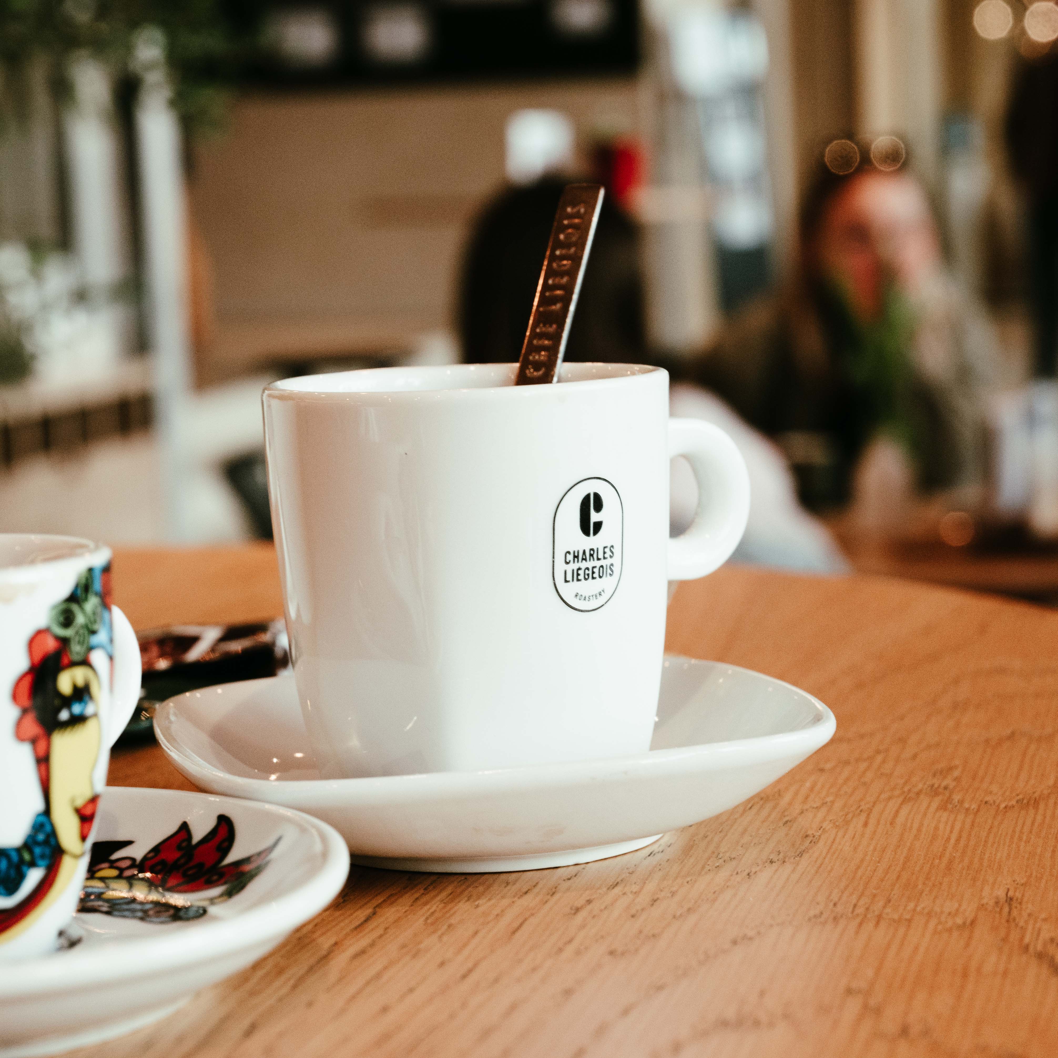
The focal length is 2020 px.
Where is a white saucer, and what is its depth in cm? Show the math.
Location: (509, 804)
Edge pixels: (192, 778), (826, 741)
Size in pixels = √((826 − 192)² + (778 − 741)²) = 635 px
True size ≈ 13.1 cm
Depth = focal length × true size ÷ size in pixels = 2020 × 13.1 ÷ 635 = 41.7 cm
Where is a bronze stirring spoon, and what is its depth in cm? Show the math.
Location: (559, 284)
Edge pixels: (533, 383), (586, 184)
Size in pixels = √((586 − 533)² + (383 − 184)²) = 206 px
True size ≈ 4.6 cm
Depth = focal length × true size ÷ size in pixels = 2020 × 4.6 ÷ 206 = 45.1 cm
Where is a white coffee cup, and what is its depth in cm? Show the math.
Location: (483, 559)
Edge pixels: (289, 626), (742, 470)
Size in pixels = √((742 − 289)² + (626 − 470)²) = 479 px
True size ≈ 10.2 cm
Depth = focal length × true size ÷ size in pixels = 2020 × 10.2 ÷ 479 = 43.0 cm
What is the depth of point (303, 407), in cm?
42.5
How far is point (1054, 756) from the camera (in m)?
0.49
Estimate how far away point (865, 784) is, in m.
0.47
